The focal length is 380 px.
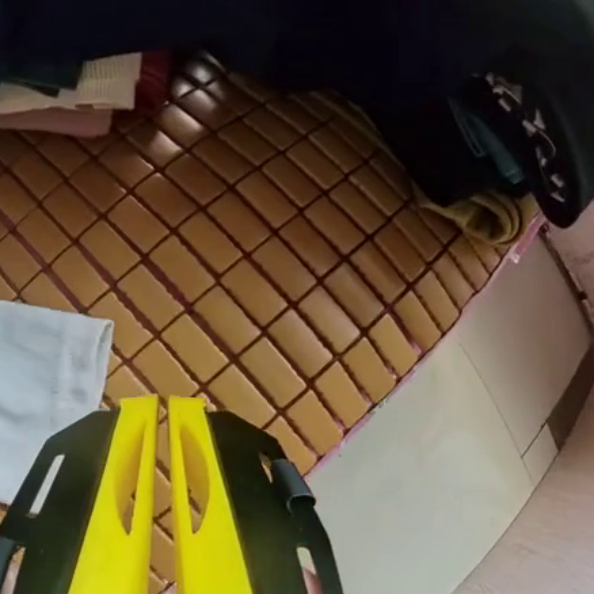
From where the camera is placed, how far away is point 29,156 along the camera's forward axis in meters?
0.225

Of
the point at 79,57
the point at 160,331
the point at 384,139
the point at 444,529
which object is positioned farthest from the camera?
the point at 444,529

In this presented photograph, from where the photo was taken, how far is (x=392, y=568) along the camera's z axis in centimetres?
80.8

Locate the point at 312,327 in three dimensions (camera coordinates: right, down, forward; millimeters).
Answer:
(10, 19, 244)

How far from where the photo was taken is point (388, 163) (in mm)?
299

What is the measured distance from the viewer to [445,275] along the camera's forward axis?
286 millimetres

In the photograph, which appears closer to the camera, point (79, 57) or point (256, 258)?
point (79, 57)

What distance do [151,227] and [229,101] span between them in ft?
0.403

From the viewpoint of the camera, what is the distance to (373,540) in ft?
2.666

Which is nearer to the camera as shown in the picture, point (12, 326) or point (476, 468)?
point (12, 326)

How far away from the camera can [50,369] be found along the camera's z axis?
0.626 feet

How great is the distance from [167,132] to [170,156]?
22 millimetres

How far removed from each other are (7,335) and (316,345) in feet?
0.640

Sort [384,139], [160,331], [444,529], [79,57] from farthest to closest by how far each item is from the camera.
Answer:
[444,529], [384,139], [160,331], [79,57]

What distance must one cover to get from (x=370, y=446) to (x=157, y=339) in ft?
2.542

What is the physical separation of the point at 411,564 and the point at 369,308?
0.897 m

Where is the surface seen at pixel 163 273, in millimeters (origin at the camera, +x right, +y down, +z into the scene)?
(-80, -16, 227)

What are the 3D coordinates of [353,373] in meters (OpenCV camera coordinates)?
(0.037, 0.046, 0.244)

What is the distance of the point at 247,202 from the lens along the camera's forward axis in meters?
0.256

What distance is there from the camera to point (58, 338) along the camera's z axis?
197 millimetres

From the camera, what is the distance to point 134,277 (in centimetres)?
22.1

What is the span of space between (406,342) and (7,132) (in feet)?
1.068
